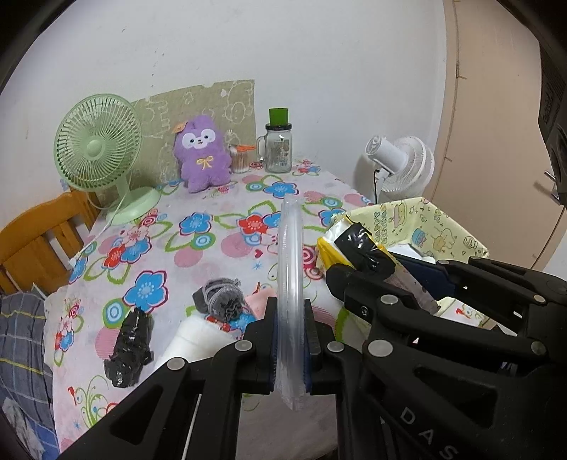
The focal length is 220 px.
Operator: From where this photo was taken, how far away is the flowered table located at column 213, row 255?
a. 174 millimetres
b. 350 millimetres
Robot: b.
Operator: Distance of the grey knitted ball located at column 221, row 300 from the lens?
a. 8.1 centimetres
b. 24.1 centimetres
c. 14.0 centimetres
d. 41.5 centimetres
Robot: b.
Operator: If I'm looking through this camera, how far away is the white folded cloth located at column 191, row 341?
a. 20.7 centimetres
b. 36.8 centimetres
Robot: a.
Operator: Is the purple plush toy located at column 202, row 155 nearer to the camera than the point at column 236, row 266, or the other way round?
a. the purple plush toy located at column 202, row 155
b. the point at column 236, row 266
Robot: b.
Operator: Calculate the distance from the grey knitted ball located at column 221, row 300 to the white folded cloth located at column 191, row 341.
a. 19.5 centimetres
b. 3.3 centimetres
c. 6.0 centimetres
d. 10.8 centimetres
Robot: c.
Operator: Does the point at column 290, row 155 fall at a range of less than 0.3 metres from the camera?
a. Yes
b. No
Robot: b.
